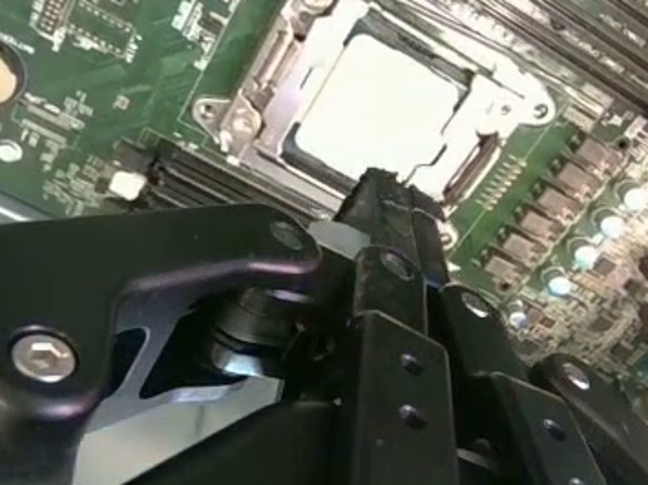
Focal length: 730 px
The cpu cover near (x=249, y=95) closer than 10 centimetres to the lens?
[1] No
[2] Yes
1

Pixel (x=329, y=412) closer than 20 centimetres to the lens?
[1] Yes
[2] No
1

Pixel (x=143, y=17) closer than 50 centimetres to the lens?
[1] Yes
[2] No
1

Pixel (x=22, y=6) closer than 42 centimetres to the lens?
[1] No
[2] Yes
2

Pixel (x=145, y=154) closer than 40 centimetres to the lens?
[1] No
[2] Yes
2

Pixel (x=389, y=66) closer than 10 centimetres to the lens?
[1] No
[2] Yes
1

